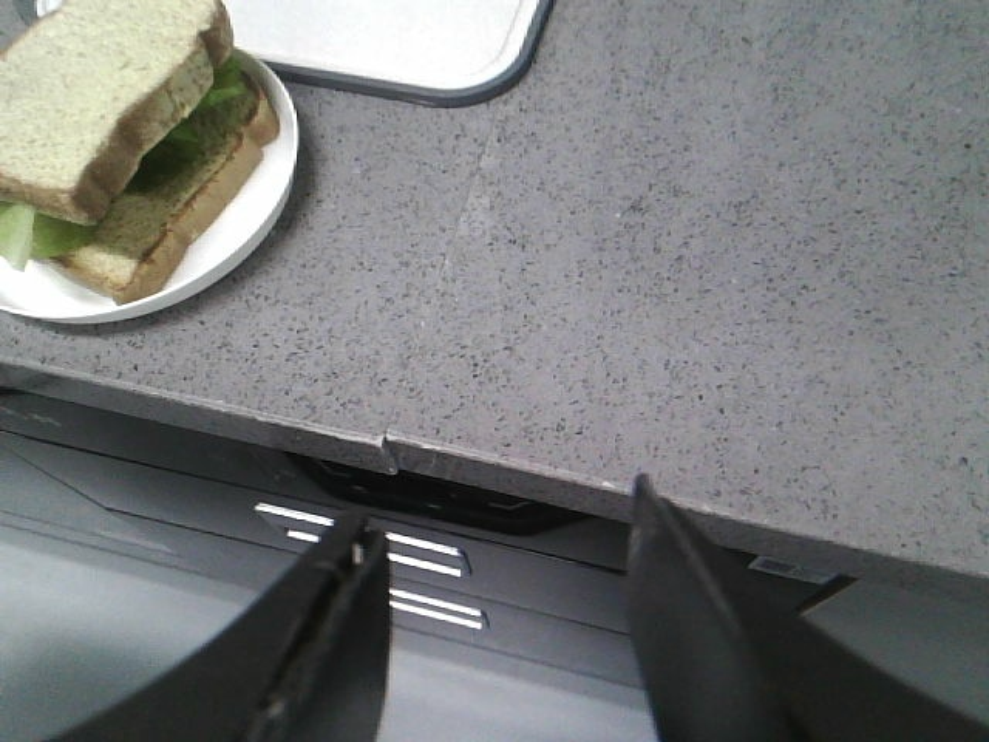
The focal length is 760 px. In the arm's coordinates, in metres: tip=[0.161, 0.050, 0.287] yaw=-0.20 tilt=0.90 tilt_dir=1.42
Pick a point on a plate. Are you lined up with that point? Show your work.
Plate: pixel (39, 292)
Spot straight below the gripper: (545, 707)
Gap right in the picture ~ -0.230 m
Gap up in the picture ~ 0.181 m
Picture right, in the arm's axes = (cos(yaw), sin(yaw)) = (cos(-0.20), sin(-0.20)) = (0.980, -0.199)
Picture up, in the arm's axes = (-sin(yaw), cos(yaw)) = (0.199, 0.980)
Move = gap right * picture right + gap up * picture up = -0.230 * (0.980, -0.199) + 0.181 * (0.199, 0.980) = (-0.189, 0.223) m
Goal = tip + move = (0.161, 0.050) + (-0.189, 0.223) = (-0.028, 0.273) m
Length of the move = sqrt((-0.189)**2 + 0.223**2) = 0.292 m
Lined up (within 0.02 m)? 0.292 >= 0.02, so no
